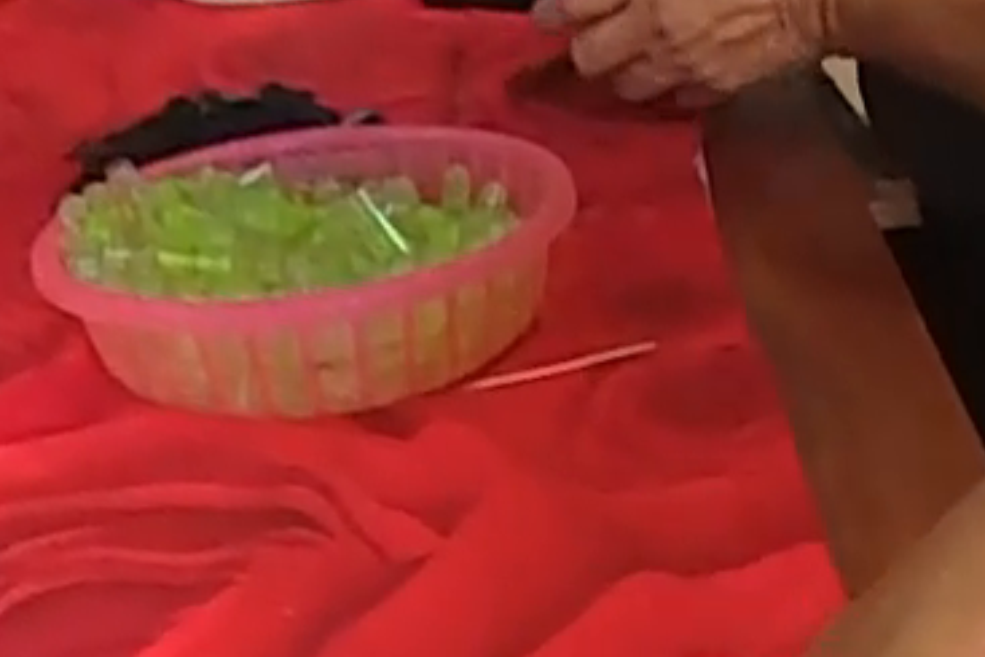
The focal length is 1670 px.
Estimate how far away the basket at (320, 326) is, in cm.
54.9
